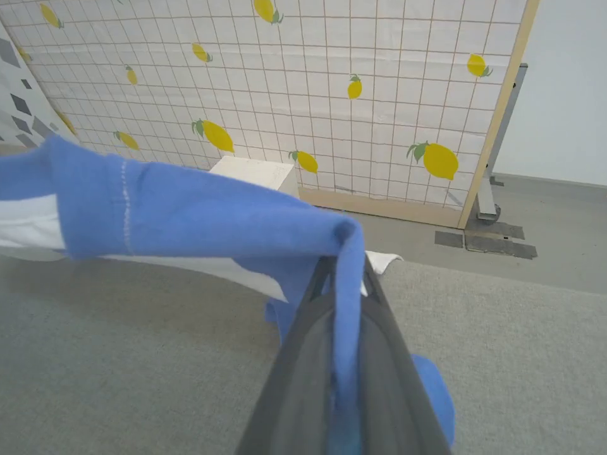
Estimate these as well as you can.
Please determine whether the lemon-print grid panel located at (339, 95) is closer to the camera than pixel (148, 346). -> No.
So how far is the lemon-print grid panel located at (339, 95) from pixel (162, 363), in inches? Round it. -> About 24in.
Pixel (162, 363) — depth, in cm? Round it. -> 25cm from the camera.
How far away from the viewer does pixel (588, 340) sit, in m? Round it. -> Roughly 0.23m from the viewpoint.
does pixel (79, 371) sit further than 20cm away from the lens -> Yes.
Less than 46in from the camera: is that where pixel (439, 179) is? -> Yes.
